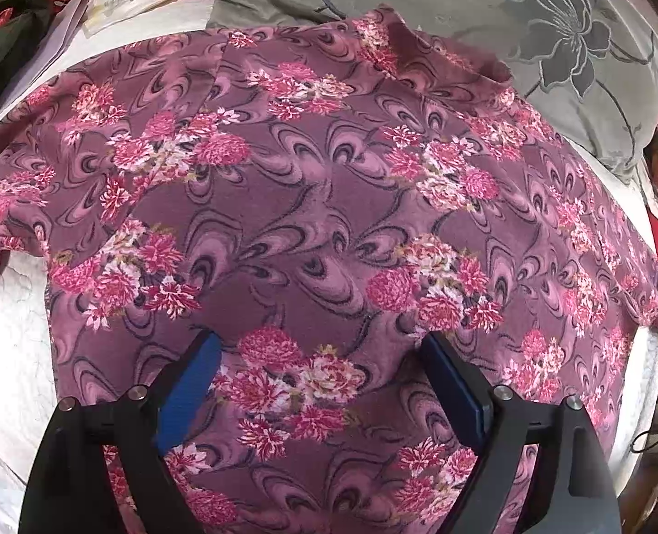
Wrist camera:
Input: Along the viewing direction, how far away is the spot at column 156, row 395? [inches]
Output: 2.5 inches, roughly.
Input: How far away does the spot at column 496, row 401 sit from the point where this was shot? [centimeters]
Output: Roughly 6.6 centimeters.
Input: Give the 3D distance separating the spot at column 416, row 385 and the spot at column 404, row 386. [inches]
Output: roughly 0.2 inches
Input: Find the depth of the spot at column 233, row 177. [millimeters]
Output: It's roughly 122 millimeters from the lens.
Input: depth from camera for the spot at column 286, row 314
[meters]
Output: It's roughly 0.110 meters from the lens.
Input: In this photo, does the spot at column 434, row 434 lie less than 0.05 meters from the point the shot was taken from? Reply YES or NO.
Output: NO
